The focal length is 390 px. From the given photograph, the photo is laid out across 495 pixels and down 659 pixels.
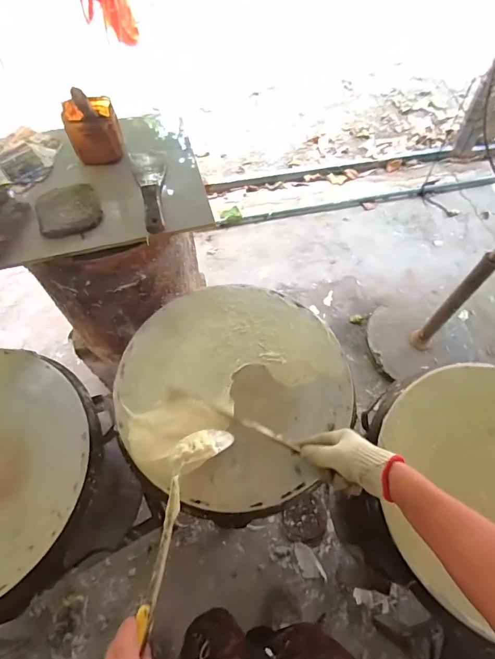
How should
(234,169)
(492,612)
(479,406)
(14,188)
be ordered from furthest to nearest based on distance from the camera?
(234,169) → (14,188) → (479,406) → (492,612)

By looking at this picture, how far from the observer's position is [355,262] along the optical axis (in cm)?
182.4

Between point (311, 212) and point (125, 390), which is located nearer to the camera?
point (125, 390)

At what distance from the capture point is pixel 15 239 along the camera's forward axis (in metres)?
0.69

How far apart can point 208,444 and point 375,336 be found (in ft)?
4.07

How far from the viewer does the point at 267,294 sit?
74.1 cm

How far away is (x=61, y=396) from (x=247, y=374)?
0.30 meters

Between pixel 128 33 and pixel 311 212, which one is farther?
pixel 311 212

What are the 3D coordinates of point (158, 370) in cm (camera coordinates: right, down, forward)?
(-14.9, 6.9, 65.2)

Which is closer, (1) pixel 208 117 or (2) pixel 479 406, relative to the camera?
(2) pixel 479 406

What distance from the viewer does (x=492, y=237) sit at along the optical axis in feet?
6.12

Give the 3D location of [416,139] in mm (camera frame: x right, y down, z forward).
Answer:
(1028, -1158, 2362)

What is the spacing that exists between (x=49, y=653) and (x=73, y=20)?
8.935ft

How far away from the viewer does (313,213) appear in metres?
2.02

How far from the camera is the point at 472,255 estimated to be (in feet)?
5.84

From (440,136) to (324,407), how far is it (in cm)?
234.4

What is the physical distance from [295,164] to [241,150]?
1.107 ft

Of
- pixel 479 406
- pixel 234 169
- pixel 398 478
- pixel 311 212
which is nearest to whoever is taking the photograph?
pixel 398 478

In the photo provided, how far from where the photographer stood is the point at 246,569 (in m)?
1.19

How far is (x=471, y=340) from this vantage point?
1.57 m

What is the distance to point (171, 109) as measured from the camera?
2430 mm

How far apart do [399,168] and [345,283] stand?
1.01m

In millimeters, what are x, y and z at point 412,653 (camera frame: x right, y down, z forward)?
(382, 750, 897)
